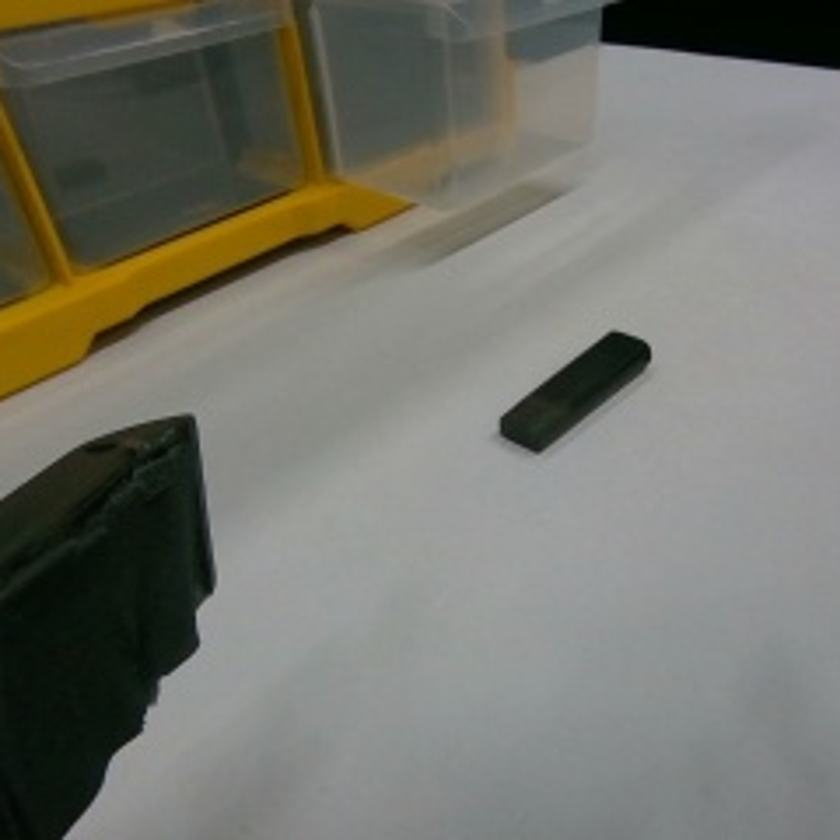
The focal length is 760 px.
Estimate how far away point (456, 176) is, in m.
0.32
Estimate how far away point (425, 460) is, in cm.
22.8
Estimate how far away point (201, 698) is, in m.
0.17
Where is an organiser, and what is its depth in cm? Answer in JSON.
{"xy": [456, 78], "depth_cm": 28.9}
